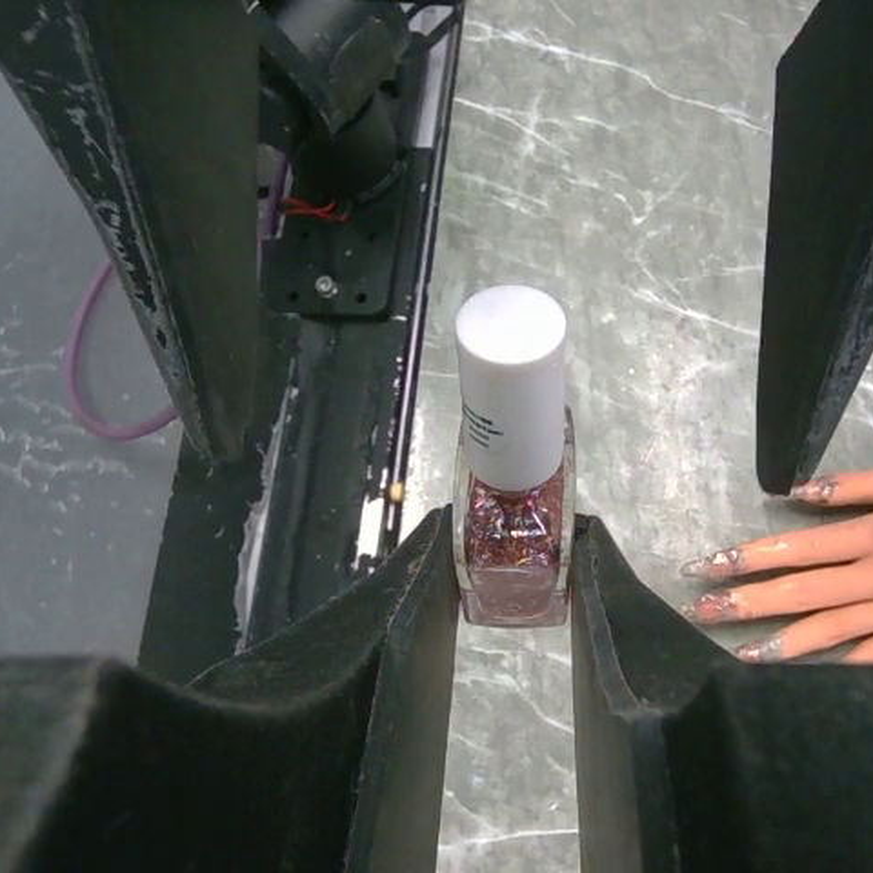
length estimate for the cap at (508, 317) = 3 centimeters
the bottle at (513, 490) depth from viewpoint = 13 centimeters
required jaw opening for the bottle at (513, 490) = 2 centimeters
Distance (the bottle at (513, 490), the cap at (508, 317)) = 3 centimeters
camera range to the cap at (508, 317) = 11 centimeters
